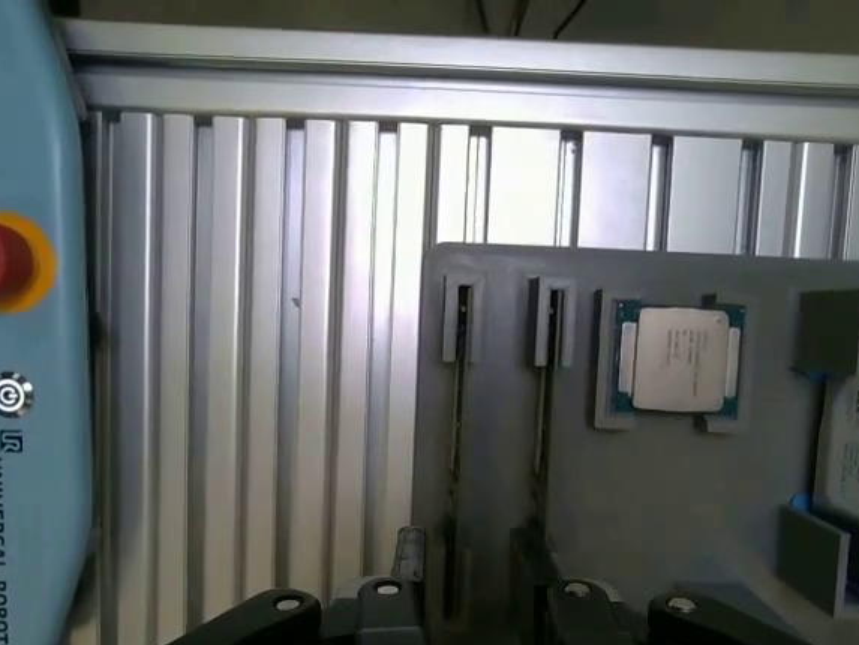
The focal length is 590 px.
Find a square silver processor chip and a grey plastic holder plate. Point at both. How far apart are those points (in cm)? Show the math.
Square silver processor chip: at (681, 359), depth ~ 24.0 cm
Grey plastic holder plate: at (660, 503), depth ~ 25.7 cm
Gap in the image plane ~ 6.3 cm
Depth gap = 25.7 - 24.0 = 1.7 cm
Total distance = sqrt(gap in the image plane**2 + depth gap**2) = sqrt(6.3**2 + 1.7**2) = 6.5 cm
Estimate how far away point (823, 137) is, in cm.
25.6
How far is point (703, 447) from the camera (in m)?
0.255
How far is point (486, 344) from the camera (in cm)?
25.3
